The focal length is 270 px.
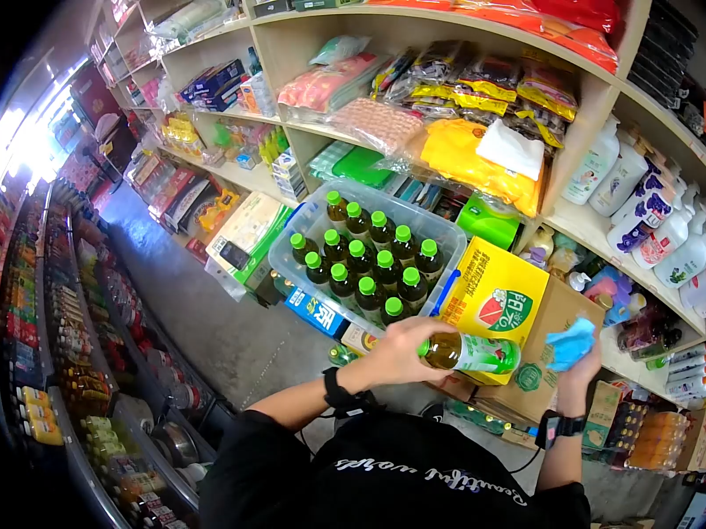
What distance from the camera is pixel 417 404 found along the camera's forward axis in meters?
1.289

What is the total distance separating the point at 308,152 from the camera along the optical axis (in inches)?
36.32

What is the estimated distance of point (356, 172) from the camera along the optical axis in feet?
2.771

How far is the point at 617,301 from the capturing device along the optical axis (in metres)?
0.504

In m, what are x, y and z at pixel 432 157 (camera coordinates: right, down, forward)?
(0.176, -0.244, 0.560)

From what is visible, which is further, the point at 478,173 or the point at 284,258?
the point at 284,258

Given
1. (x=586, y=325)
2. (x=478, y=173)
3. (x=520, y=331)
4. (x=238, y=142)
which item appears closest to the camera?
(x=586, y=325)

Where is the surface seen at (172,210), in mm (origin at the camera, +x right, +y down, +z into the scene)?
(-1143, -333, 1401)

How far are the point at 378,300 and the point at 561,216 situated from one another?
476 millimetres

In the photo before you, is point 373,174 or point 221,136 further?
point 221,136

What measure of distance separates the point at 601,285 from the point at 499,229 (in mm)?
411

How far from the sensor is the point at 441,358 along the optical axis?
0.369 m

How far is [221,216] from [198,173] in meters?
0.709

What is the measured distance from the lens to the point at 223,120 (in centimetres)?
121.5

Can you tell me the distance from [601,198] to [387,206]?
0.622 metres

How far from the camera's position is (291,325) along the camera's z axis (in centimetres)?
157.3

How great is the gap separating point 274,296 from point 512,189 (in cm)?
99.3

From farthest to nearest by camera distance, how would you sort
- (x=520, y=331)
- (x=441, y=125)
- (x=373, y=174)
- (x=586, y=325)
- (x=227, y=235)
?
(x=227, y=235), (x=373, y=174), (x=441, y=125), (x=520, y=331), (x=586, y=325)

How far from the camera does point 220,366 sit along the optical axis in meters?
1.502

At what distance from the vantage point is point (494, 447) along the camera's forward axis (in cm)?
105.2

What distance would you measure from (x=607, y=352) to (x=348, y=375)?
95.0 cm

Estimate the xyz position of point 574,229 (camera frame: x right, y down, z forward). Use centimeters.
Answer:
(51.2, -8.4, 47.1)

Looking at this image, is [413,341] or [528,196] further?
[528,196]
